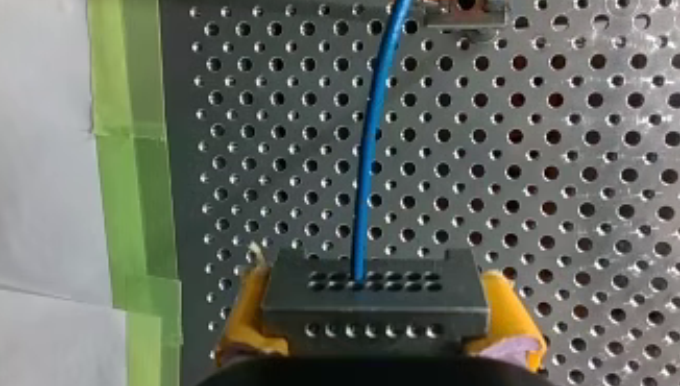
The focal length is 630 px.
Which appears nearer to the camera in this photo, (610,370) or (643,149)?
(643,149)

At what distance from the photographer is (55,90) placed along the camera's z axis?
41.8cm

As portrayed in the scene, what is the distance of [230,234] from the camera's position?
40.5 cm

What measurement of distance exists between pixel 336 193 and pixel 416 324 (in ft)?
0.895

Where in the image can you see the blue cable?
(370, 142)

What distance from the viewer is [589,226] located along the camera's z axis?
345 mm

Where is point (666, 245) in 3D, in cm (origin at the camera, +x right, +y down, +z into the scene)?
(18.0, 2.9, 34.0)

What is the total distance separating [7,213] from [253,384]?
1.404ft

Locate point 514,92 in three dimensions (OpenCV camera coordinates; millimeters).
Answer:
(96, -55, 343)

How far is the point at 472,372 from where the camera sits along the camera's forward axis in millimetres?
82

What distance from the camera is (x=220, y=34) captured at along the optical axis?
38.1 centimetres

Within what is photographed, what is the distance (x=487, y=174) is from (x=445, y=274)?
24.7 cm

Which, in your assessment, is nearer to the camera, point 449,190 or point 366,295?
point 366,295

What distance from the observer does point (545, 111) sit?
340 mm

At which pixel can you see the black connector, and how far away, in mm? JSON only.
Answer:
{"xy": [376, 299], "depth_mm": 111}

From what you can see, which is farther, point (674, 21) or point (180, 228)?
point (180, 228)

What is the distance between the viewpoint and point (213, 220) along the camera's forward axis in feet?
1.331

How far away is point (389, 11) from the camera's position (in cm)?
35.5

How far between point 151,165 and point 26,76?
103mm
